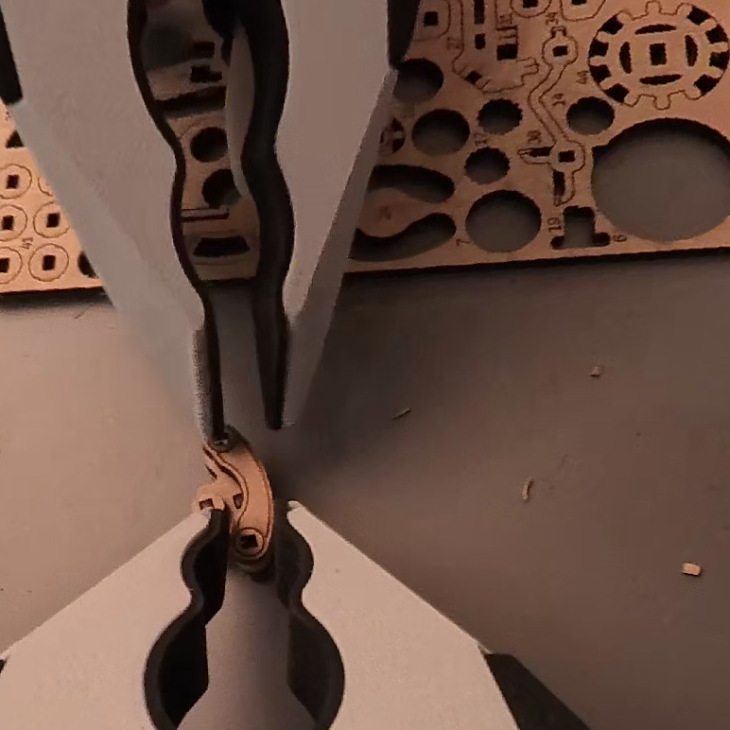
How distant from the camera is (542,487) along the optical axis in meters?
0.167

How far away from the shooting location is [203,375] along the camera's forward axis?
14.7 centimetres

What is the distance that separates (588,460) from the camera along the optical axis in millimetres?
170

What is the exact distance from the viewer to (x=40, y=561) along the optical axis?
0.161 m

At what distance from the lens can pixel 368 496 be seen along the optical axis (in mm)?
167

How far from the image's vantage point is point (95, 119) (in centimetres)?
13.4

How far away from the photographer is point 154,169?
13.8 centimetres

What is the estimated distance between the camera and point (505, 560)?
16.0 centimetres
